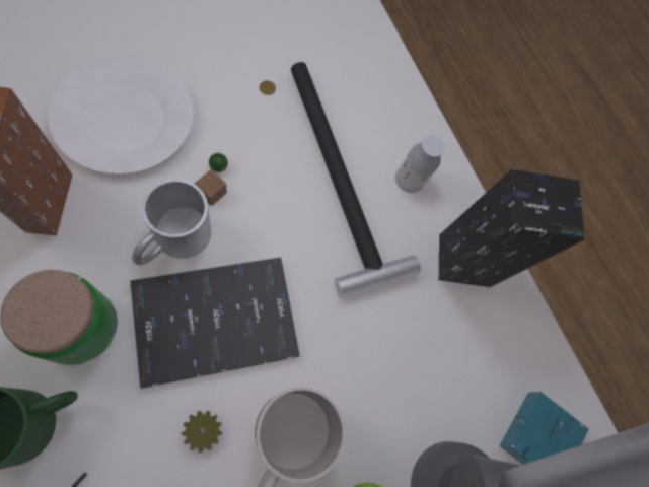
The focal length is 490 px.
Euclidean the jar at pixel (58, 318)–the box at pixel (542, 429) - 22 inches
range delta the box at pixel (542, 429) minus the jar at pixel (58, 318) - 4 inches
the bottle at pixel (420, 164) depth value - 25 inches
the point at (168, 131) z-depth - 26 inches
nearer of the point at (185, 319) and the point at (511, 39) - The point at (185, 319)
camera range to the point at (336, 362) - 23 inches
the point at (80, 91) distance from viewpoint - 26 inches
